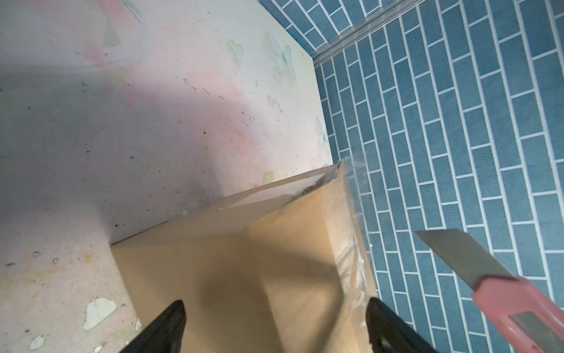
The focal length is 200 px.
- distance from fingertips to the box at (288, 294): 2 centimetres
